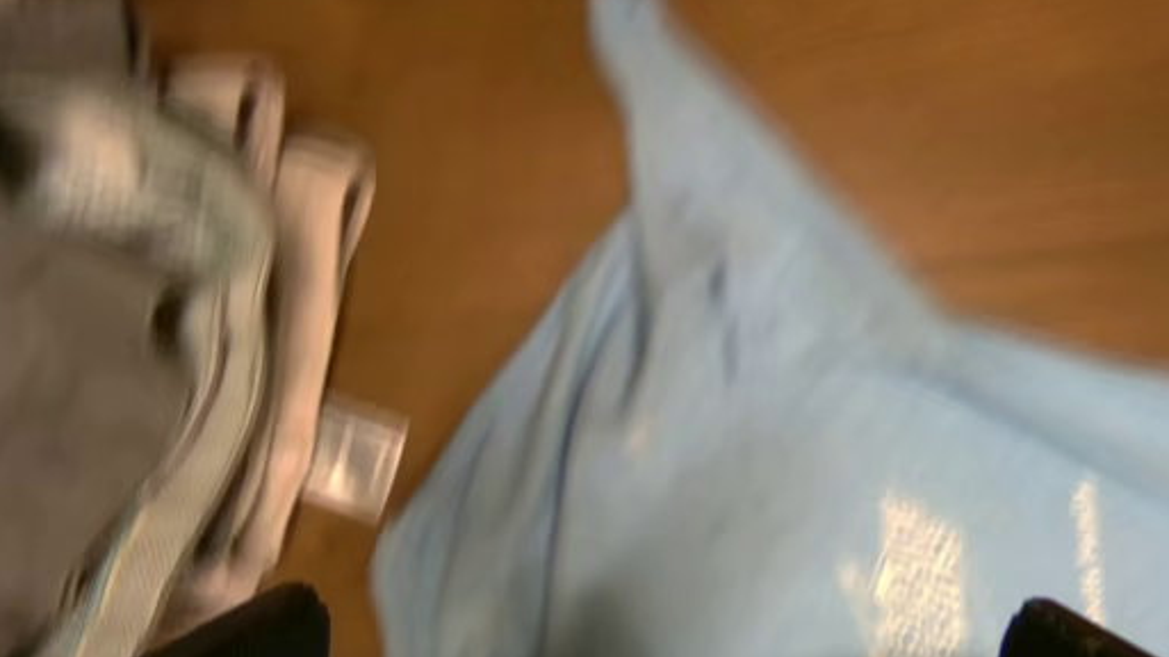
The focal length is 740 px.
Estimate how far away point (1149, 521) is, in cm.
32.2
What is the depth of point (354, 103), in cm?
33.7
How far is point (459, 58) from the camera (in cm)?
34.0
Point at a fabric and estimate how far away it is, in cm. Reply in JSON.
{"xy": [775, 473], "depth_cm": 32.2}
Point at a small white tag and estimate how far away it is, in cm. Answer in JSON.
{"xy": [361, 432], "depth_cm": 31.7}
